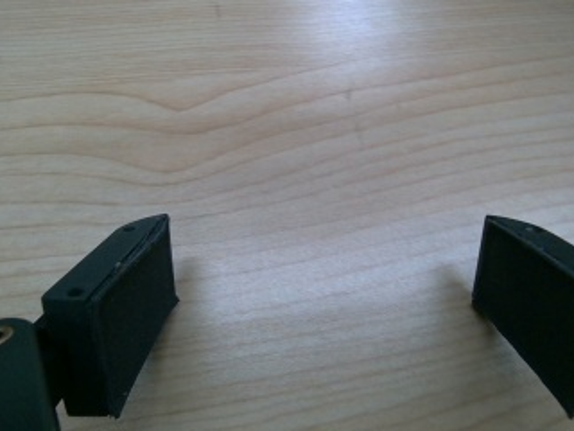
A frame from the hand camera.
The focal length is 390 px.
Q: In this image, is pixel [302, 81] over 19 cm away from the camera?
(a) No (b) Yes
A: (a)
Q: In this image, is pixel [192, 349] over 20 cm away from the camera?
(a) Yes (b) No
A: (b)
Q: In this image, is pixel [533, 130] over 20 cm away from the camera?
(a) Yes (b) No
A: (b)
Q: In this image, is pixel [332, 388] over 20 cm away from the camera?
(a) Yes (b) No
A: (b)
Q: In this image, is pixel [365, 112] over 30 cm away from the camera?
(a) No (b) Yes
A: (a)
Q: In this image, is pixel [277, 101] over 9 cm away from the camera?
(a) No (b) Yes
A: (b)
